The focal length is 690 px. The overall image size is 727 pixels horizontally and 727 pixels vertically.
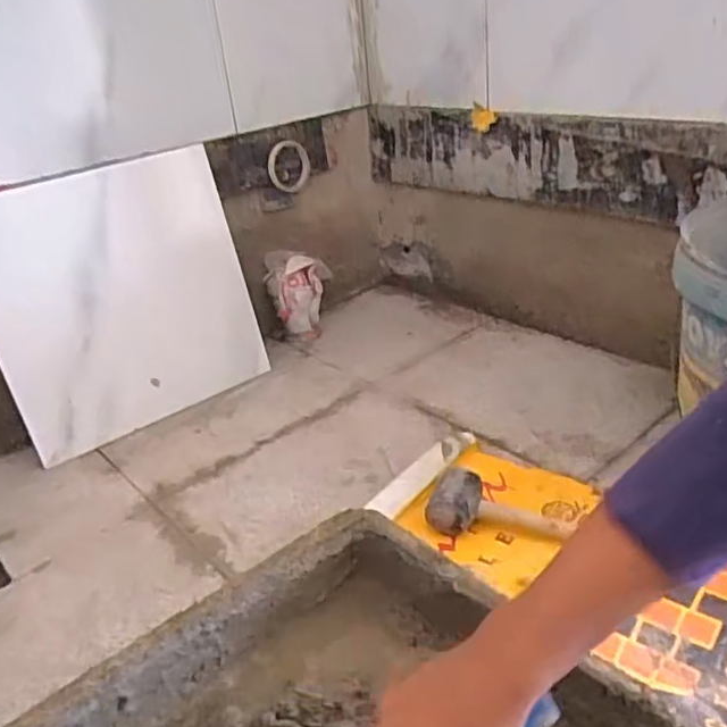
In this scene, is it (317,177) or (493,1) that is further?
(317,177)

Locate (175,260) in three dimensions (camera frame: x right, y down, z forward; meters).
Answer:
(-0.318, -0.174, 1.167)

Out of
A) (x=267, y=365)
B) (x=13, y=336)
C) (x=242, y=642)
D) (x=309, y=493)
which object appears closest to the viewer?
(x=242, y=642)

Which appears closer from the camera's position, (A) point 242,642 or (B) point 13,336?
(A) point 242,642

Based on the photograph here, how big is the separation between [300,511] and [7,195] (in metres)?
0.588

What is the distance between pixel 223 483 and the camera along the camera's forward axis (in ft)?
3.167

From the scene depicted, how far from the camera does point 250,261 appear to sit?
1.260 metres

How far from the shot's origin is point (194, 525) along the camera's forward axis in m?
0.907

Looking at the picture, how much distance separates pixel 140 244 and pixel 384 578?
2.268ft

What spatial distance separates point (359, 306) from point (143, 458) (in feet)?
1.883

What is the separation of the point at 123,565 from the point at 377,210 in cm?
86.1

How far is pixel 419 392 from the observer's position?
111.3 cm

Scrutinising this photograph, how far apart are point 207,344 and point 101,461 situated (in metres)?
0.283

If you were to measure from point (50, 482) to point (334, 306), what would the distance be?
2.240ft

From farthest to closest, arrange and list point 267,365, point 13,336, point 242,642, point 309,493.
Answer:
1. point 267,365
2. point 13,336
3. point 309,493
4. point 242,642

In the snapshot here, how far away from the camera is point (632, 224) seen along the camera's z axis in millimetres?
1015

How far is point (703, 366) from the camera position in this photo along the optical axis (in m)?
0.721

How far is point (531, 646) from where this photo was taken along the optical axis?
1.249 ft

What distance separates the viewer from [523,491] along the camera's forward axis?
0.862 metres

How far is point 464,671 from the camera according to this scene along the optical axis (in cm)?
39.0

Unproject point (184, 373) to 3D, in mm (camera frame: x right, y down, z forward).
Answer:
(-317, 17, 1221)

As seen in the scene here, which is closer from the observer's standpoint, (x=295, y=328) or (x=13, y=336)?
(x=13, y=336)

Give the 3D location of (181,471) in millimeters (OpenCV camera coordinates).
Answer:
(-264, 157, 997)
